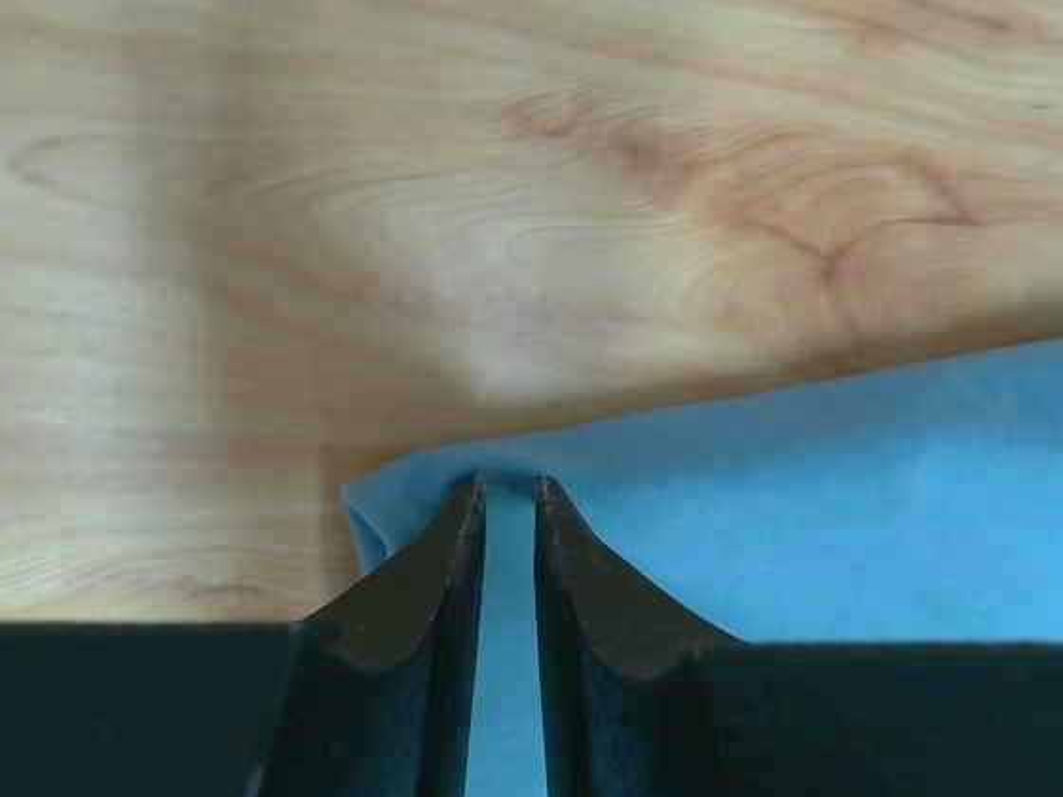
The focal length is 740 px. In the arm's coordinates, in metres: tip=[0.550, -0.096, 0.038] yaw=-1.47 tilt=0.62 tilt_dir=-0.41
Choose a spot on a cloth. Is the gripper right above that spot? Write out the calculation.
Cloth: at (925, 501)
Where the gripper would land: (493, 480)
Error right in the image ≈ 0.118 m
Error up in the image ≈ -0.021 m
Image right, in the arm's axes = (cos(yaw), sin(yaw)) = (cos(-1.47), sin(-1.47)) = (0.101, -0.995)
Image up, in the arm's axes = (-sin(yaw), cos(yaw)) = (0.995, 0.101)
Move = error right · image right + error up · image up = 0.118 · (0.101, -0.995) + (-0.021) · (0.995, 0.101) = (-0.009, -0.120) m
Target = tip + move = (0.550, -0.096) + (-0.009, -0.120) = (0.541, -0.216) m
Length of the move = √((-0.009)² + (-0.120)²) = 0.120 m
Lined up (within 0.02 m)? 0.120 ≥ 0.02, so no
